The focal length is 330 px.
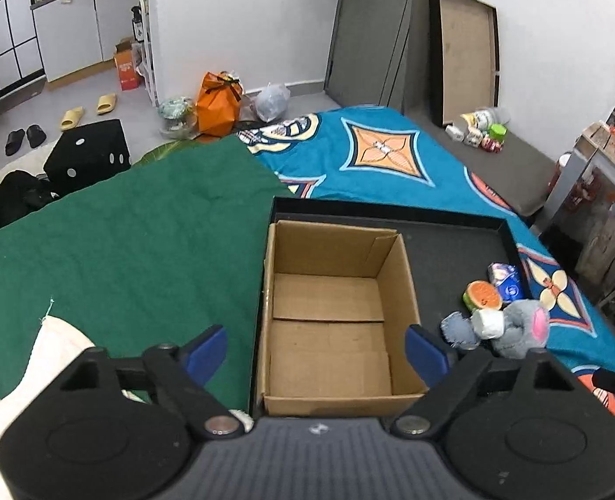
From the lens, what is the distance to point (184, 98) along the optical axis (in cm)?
128.6

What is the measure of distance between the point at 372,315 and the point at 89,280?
41.7 cm

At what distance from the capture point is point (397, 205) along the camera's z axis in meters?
0.51

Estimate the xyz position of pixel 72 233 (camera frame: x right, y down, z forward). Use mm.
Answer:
(-407, -28, 460)

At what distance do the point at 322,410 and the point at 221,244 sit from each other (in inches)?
11.97

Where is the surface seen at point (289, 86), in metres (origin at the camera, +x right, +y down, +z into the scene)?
(-0.101, -0.892, 1.637)

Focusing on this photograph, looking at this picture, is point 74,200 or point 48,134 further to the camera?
point 48,134

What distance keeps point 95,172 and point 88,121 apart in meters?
0.83

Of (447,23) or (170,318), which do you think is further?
(447,23)

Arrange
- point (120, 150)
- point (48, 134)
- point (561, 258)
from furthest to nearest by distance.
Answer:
point (48, 134) → point (120, 150) → point (561, 258)

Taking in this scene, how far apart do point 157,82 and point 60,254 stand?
50.01 inches

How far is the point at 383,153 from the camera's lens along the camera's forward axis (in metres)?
0.66

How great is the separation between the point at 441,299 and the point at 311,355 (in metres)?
0.21

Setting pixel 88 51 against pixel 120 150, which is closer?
pixel 120 150

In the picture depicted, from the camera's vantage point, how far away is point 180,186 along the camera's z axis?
550 mm

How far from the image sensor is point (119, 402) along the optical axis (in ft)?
0.20

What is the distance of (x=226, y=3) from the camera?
3.689ft

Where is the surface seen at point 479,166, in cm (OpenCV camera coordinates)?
(43.4, -21.2, 73.1)

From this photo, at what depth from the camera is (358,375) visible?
36.3 cm

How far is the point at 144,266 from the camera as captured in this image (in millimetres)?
444

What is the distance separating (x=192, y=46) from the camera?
3.991ft

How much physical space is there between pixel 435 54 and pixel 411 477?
0.95 meters

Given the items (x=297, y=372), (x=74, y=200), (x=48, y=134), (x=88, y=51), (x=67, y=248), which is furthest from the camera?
(x=88, y=51)
